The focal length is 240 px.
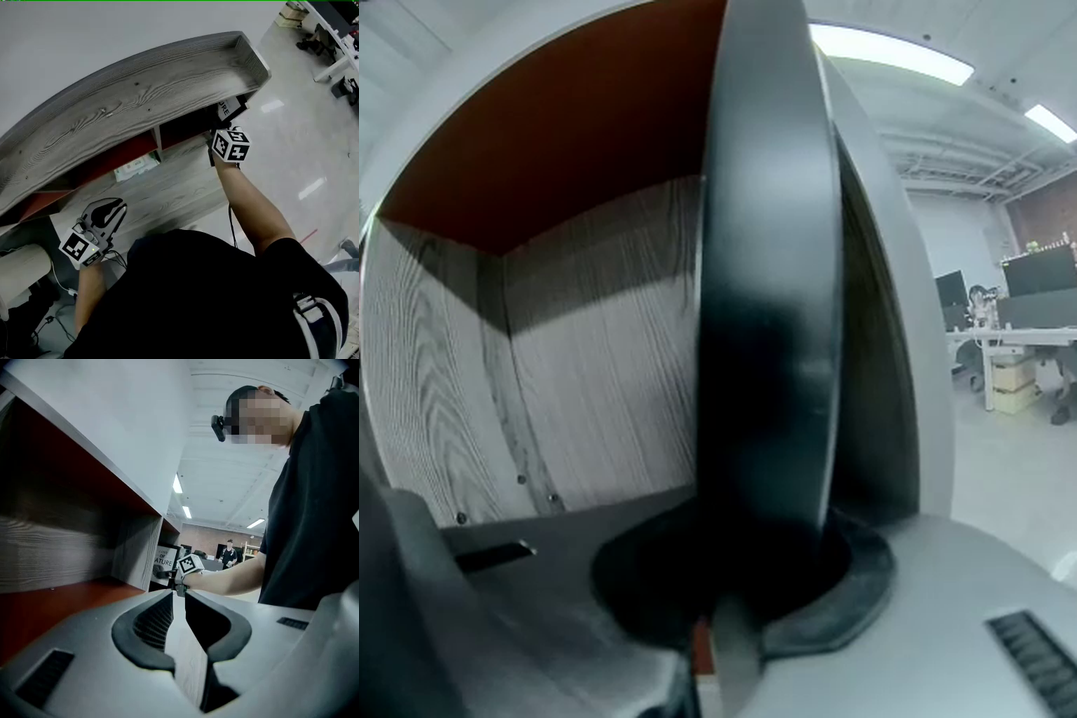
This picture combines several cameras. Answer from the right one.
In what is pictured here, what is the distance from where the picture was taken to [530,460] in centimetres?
18.1

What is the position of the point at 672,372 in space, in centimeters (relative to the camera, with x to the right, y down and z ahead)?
(-3.3, 1.0, 17.6)

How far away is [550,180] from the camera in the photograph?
0.129m

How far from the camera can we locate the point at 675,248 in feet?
0.560

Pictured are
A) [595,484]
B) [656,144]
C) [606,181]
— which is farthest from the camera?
[595,484]

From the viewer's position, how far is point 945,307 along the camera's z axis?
1.697m

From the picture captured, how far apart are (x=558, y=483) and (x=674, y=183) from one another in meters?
0.282

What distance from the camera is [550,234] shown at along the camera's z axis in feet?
0.592

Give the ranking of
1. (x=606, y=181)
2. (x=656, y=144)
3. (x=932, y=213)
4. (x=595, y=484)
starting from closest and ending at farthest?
(x=656, y=144) < (x=606, y=181) < (x=595, y=484) < (x=932, y=213)

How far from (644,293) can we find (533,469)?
0.184 m

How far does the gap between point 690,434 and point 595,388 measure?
0.084 m

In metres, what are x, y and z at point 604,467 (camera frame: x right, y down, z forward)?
(-0.097, 0.091, 0.187)

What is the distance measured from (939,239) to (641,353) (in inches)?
157.49

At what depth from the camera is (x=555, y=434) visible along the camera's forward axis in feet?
0.622

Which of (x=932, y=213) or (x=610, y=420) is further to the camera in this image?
(x=932, y=213)

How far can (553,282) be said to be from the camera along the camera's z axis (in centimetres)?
18.2

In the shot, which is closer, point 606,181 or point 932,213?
point 606,181

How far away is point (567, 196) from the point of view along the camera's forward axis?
0.496 ft

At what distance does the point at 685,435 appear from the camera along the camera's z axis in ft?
0.584

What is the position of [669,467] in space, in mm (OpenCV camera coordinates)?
(-39, 86, 181)

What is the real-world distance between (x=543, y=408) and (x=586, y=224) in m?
0.161

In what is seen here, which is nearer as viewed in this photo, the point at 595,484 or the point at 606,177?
the point at 606,177

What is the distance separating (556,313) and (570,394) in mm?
68
